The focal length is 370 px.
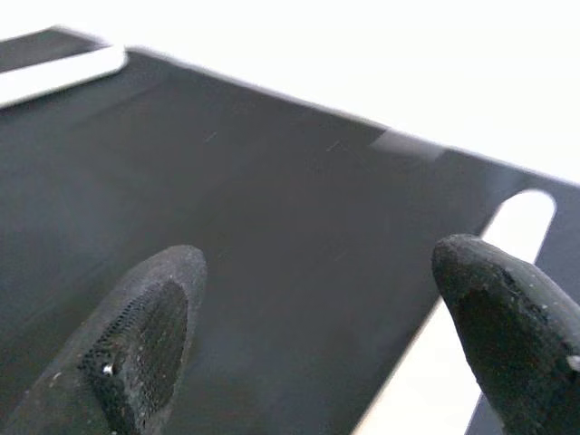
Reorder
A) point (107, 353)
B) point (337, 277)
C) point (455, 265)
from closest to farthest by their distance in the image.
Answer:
point (107, 353), point (455, 265), point (337, 277)

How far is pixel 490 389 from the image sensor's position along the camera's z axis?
78 millimetres

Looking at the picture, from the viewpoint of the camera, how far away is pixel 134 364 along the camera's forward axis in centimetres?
6.3

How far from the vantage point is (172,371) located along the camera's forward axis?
77mm

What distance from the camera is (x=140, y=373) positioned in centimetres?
6.5

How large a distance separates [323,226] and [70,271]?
8.93 inches

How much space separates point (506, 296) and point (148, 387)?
0.07 metres

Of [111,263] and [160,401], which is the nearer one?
[160,401]

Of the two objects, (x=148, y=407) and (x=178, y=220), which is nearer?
(x=148, y=407)

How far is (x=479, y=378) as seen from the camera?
8.1 cm

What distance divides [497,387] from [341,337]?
0.19m

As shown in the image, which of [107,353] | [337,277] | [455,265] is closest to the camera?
[107,353]

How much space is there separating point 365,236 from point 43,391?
292 mm

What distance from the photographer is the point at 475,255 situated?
0.275 ft

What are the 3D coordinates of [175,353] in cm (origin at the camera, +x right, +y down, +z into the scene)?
(-2.4, 3.0, 7.9)

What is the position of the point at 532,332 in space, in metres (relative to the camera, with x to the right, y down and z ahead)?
(0.043, 0.021, 0.064)

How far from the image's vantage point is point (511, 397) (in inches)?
2.82

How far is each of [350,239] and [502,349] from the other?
257 millimetres

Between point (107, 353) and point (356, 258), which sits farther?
point (356, 258)

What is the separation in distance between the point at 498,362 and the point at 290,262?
24.4cm

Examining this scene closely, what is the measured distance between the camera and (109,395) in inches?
2.31

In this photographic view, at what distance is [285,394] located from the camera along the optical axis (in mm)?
235

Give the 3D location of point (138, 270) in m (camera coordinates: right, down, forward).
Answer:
(-0.034, 0.013, 0.083)
